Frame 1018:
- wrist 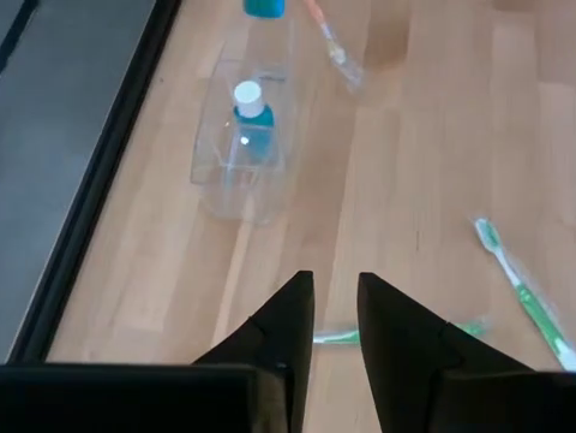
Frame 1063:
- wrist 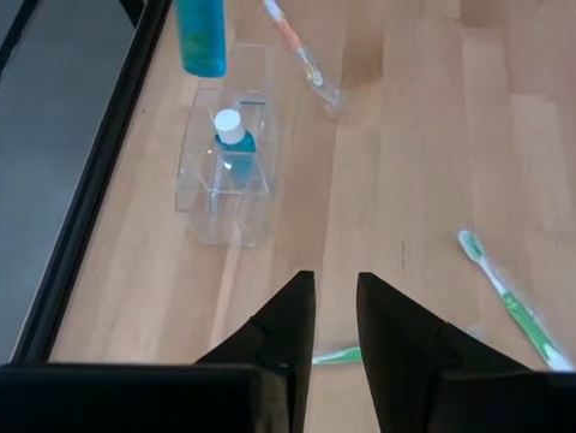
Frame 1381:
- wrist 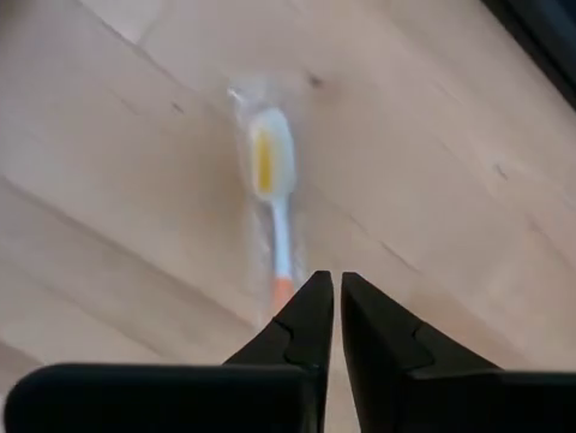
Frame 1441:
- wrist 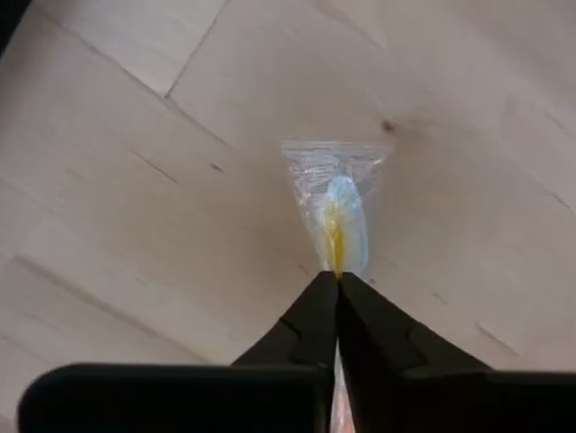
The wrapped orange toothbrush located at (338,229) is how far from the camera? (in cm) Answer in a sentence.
The wrapped orange toothbrush located at (338,229) is at a depth of 11.7 cm.
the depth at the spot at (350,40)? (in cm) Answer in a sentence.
The estimated depth of the spot at (350,40) from the camera is 10.6 cm.
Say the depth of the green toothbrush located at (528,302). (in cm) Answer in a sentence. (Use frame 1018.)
The green toothbrush located at (528,302) appears at a camera distance of 32.4 cm.
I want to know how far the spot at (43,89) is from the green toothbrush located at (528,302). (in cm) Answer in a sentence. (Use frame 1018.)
The Euclidean distance from the spot at (43,89) to the green toothbrush located at (528,302) measures 187.1 cm.
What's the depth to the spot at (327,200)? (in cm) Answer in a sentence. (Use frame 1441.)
The z-distance from the camera to the spot at (327,200) is 11.6 cm.
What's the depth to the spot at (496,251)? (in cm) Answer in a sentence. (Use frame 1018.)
Seen from the camera, the spot at (496,251) lies at a depth of 34.1 cm.
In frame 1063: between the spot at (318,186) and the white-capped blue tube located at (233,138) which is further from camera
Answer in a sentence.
Of the spot at (318,186) and the white-capped blue tube located at (233,138), the one farther from the camera is the spot at (318,186).
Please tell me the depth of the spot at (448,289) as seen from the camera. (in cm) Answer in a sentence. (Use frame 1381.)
In camera coordinates, the spot at (448,289) has a depth of 17.7 cm.
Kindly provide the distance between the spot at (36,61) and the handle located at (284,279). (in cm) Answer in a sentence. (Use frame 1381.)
The vector from the spot at (36,61) to the handle located at (284,279) has a length of 11.8 cm.
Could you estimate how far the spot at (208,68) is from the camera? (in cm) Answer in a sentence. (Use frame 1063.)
The spot at (208,68) appears at a camera distance of 28.6 cm.
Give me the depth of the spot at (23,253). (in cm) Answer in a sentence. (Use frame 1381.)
The camera sees the spot at (23,253) at a depth of 14.4 cm.
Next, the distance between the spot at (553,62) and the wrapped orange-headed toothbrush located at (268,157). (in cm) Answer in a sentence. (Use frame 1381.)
The distance from the spot at (553,62) to the wrapped orange-headed toothbrush located at (268,157) is 12.3 cm.
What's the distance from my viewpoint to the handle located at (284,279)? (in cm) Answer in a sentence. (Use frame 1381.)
The handle located at (284,279) has a depth from the camera of 16.3 cm.
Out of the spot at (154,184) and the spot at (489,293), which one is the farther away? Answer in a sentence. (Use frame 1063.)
Measured from the camera, the farther of the spot at (154,184) and the spot at (489,293) is the spot at (154,184).
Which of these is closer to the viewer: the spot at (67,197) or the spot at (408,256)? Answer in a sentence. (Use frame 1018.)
Between the spot at (408,256) and the spot at (67,197), the nearer to the camera turns out to be the spot at (408,256).
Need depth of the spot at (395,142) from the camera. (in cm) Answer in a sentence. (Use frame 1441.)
The distance from the camera to the spot at (395,142) is 11.2 cm.
